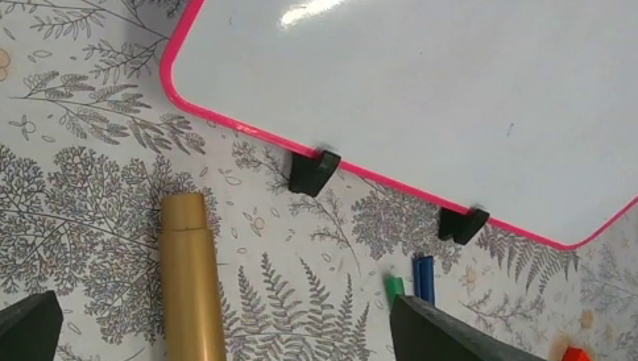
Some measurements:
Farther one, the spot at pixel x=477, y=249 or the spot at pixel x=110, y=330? The spot at pixel x=477, y=249.
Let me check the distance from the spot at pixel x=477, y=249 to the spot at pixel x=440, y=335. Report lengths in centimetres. 39.2 cm.
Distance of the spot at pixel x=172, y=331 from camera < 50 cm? Yes.
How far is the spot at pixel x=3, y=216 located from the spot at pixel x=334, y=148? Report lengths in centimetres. 19.4 cm.
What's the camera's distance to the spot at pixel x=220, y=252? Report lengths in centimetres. 33.8 cm.
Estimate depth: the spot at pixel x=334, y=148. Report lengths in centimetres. 35.8 cm.
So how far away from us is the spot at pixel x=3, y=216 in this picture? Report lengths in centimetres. 26.1 cm.
